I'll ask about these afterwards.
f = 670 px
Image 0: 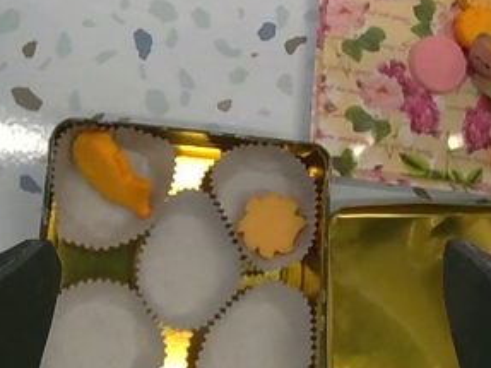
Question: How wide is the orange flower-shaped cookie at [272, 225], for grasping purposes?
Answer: 39 millimeters

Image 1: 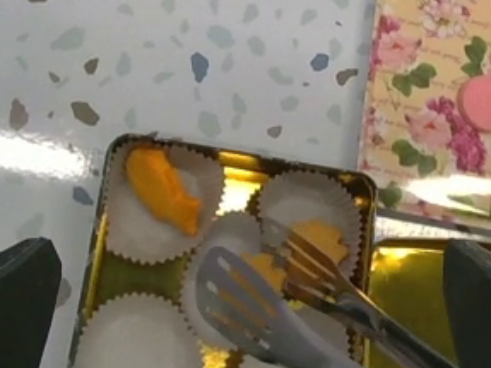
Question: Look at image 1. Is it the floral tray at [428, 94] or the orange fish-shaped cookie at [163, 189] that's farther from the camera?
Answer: the floral tray

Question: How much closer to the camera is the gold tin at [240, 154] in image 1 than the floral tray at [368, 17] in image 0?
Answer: 81 millimeters

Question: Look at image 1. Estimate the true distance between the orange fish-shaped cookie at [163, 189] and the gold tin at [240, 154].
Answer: 52 millimeters

